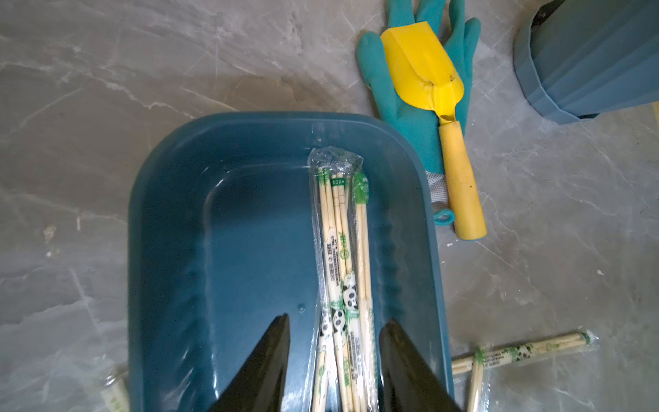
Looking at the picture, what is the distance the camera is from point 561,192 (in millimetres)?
263

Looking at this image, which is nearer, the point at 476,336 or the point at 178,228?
the point at 178,228

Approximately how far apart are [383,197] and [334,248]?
56 mm

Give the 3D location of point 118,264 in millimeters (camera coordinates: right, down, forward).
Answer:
(-146, 41, 158)

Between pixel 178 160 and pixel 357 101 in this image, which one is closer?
pixel 178 160

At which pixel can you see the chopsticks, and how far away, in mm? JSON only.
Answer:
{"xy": [342, 232], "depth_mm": 186}

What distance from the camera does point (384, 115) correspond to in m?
0.20

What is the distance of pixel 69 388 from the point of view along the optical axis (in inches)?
5.77

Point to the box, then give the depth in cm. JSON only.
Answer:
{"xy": [171, 250], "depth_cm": 13.5}

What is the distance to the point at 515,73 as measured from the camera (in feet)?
0.86

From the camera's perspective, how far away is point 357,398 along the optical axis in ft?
0.59

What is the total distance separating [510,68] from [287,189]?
0.935 ft

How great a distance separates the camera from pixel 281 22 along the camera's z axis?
0.664 ft

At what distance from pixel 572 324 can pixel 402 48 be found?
1.073 ft

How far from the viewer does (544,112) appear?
0.26 meters

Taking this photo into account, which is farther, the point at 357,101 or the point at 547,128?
the point at 547,128

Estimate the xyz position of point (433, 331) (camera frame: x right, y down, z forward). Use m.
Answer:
(0.065, 0.078, 0.147)

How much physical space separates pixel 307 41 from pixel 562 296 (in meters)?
0.36

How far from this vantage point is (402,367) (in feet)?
0.23
